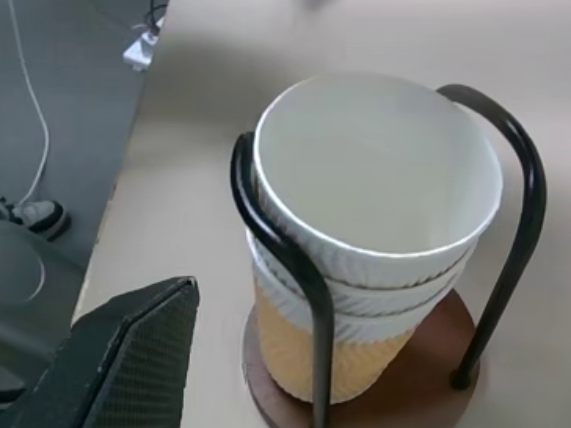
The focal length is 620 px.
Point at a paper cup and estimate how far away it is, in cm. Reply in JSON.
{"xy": [380, 174], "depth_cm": 19.8}
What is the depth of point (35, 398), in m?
0.07
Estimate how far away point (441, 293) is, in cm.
18.6
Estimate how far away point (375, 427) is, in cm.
24.8
